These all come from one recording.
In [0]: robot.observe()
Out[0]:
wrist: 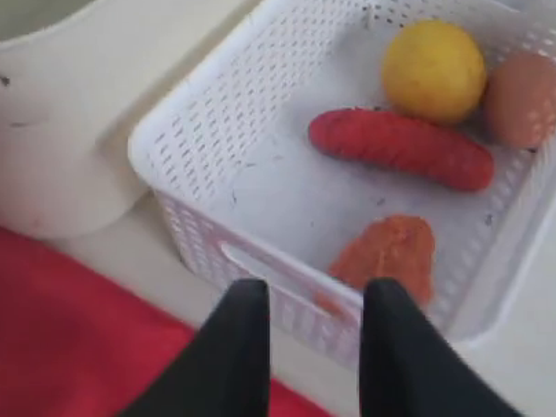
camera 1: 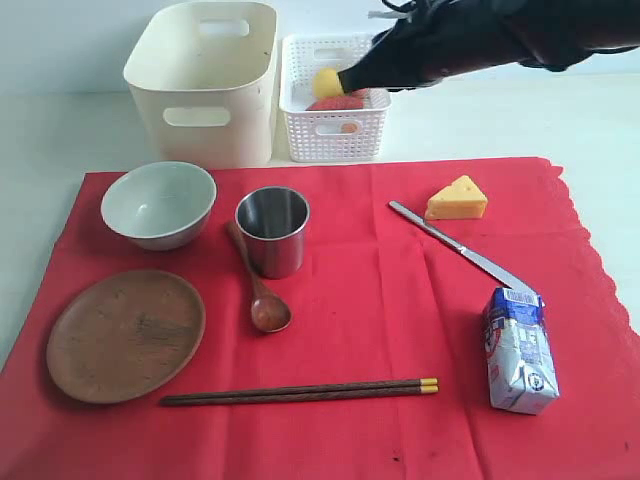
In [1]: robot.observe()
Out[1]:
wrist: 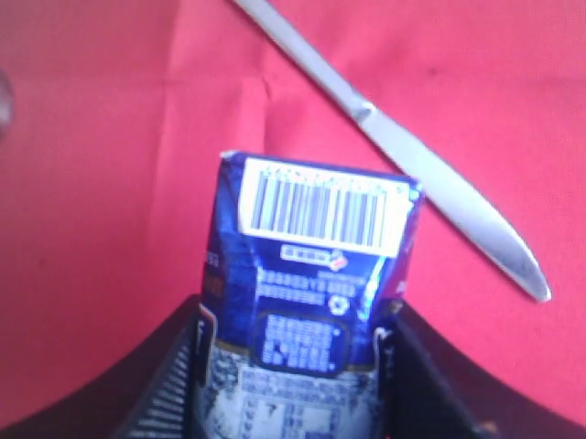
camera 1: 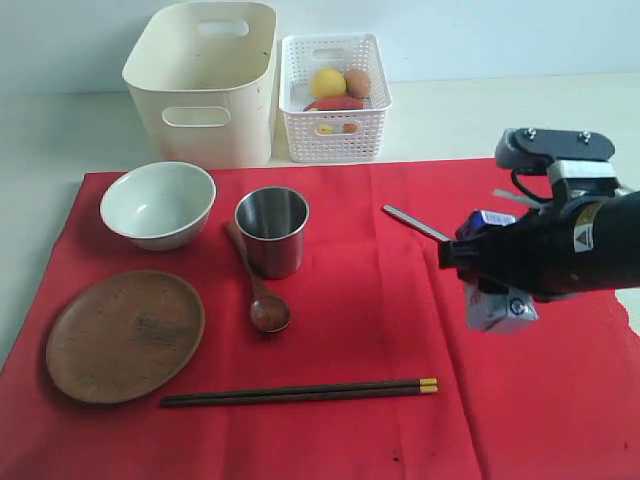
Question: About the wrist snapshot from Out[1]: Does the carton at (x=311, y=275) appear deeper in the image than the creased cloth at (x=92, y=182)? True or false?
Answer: False

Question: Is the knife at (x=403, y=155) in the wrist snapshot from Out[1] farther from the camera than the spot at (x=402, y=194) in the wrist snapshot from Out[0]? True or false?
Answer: False

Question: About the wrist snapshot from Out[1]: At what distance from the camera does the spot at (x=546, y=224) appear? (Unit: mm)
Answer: 183 mm

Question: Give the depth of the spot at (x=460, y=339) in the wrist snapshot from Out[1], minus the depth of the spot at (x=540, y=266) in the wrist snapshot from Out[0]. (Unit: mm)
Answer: -145 mm

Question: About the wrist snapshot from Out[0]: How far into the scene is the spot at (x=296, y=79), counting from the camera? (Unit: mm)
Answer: 359 mm

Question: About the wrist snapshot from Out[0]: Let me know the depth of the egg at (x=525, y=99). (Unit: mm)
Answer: 331 mm

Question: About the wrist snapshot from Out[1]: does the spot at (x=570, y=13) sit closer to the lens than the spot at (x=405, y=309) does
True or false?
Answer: False

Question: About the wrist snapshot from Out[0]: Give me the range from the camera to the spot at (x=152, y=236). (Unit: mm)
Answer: 331 mm

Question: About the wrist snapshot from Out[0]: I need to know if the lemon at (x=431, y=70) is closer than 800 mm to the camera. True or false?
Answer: True

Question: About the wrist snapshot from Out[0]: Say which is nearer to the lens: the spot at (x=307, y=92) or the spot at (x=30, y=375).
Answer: The spot at (x=30, y=375)

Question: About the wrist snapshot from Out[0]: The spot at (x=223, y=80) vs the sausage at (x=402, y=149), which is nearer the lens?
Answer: The spot at (x=223, y=80)

